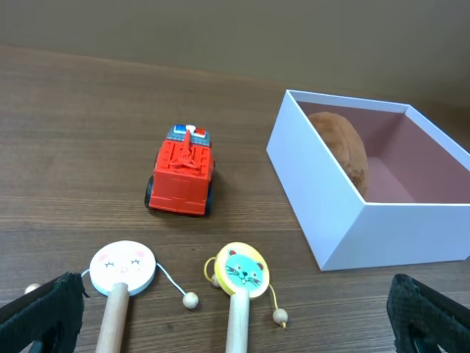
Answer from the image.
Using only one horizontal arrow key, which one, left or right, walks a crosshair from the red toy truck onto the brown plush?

Right

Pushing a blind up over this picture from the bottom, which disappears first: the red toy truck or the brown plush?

The red toy truck

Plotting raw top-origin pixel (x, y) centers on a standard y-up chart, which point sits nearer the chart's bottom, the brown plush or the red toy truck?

The brown plush

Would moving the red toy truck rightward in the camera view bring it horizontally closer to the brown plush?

Yes

